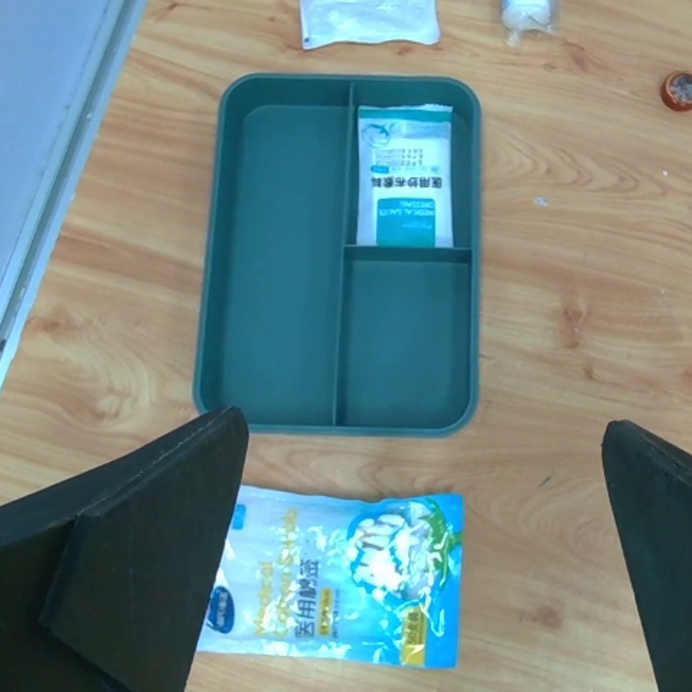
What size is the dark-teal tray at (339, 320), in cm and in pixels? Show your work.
True size ≈ 21.8 cm
Edge pixels: (335, 432), (343, 76)
Apparent size = sqrt((343 - 335)^2 + (432 - 76)^2) = 356 px
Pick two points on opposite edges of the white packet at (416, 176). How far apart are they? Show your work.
True size ≈ 5.6 cm
Edge pixels: (361, 176), (450, 176)
Apparent size = 450 - 361 = 89 px
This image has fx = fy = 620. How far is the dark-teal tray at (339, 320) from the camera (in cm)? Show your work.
Depth = focal length * true size / apparent size = 620 * 21.8 / 356 = 38.0 cm
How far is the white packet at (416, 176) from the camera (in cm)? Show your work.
Depth = focal length * true size / apparent size = 620 * 5.6 / 89 = 39.0 cm
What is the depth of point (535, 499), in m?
0.359
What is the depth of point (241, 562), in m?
0.342
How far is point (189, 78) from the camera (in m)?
0.405
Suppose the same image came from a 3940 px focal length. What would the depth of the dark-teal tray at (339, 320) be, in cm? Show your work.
Depth = focal length * true size / apparent size = 3940 * 21.8 / 356 = 241.3 cm
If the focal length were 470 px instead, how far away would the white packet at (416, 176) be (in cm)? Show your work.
Depth = focal length * true size / apparent size = 470 * 5.6 / 89 = 29.6 cm
